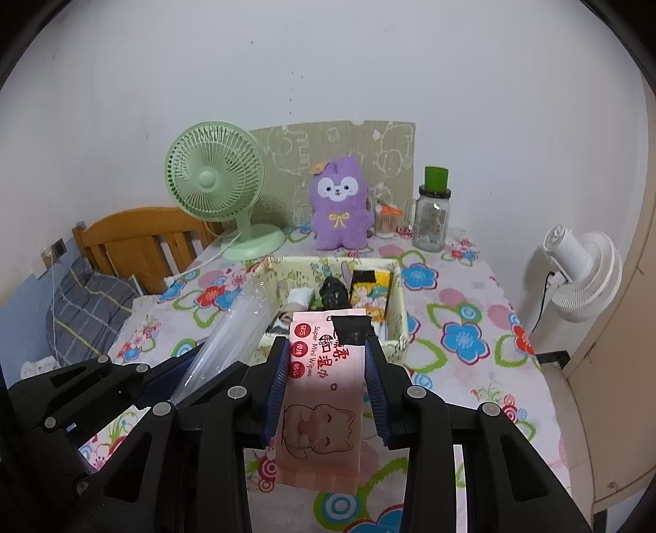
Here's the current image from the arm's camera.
Q1. Find the distance between the spot at (x=302, y=402) and the camera. (in inches) A rough figure will do.
A1. 4

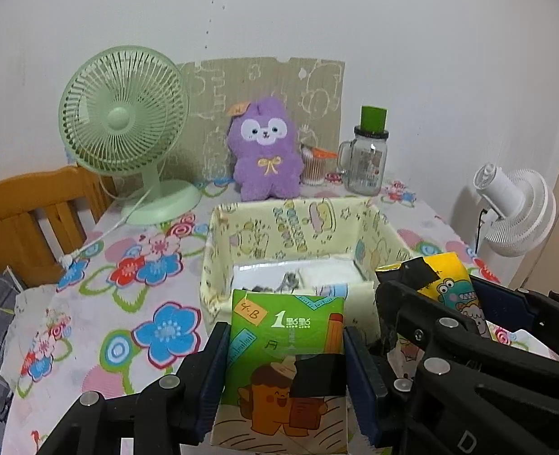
Q2. Find the distance between the spot at (x=383, y=195) and the camera. (in inches) A rough figure will do.
A2. 23

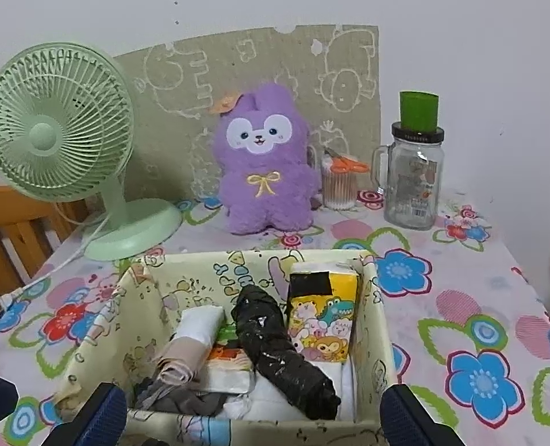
Q3. Find the distance between the spot at (x=346, y=297) and the camera. (in inches) A rough figure will do.
A3. 10

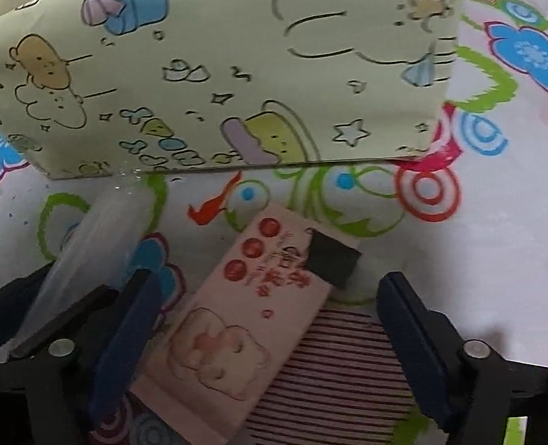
Q4. Find the distance between the spot at (x=350, y=68) and the camera. (in inches) A rough figure will do.
A4. 4

